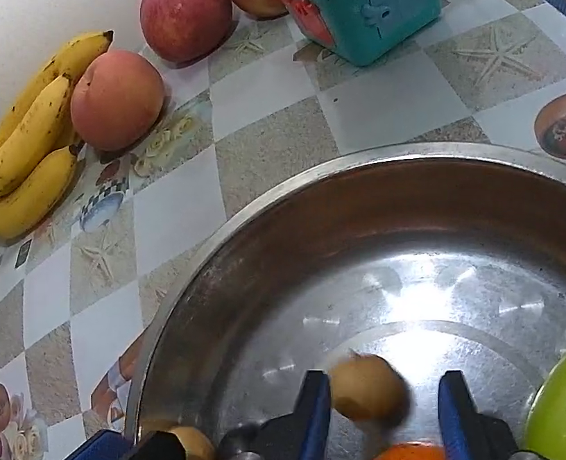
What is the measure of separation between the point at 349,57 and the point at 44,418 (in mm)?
302

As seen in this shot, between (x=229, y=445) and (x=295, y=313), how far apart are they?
63 mm

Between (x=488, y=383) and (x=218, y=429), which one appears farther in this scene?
(x=218, y=429)

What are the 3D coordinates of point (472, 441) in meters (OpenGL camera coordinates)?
(0.038, -0.044, -0.074)

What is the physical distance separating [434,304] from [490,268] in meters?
0.03

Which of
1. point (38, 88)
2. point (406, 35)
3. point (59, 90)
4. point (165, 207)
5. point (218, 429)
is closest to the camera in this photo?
point (218, 429)

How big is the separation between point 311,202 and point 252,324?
0.06 metres

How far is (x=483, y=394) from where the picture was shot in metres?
0.13

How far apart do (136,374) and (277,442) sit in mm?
107

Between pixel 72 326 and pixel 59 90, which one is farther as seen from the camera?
pixel 59 90

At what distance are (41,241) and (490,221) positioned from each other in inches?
13.01

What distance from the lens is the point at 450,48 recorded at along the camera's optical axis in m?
0.21

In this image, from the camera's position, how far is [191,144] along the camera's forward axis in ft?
0.87

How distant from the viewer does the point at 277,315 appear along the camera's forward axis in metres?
0.18

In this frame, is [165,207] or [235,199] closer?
[235,199]

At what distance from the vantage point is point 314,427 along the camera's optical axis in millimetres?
90

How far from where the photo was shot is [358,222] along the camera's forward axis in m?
0.17

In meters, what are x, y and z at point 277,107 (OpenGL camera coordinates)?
(-0.005, 0.072, -0.246)

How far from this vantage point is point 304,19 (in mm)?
229

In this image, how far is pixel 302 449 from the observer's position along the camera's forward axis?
0.08 meters

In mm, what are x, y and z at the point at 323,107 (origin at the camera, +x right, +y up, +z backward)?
(20, 68, -230)

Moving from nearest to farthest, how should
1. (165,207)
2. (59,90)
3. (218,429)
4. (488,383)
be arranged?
1. (488,383)
2. (218,429)
3. (165,207)
4. (59,90)

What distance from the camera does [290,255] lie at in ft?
0.59
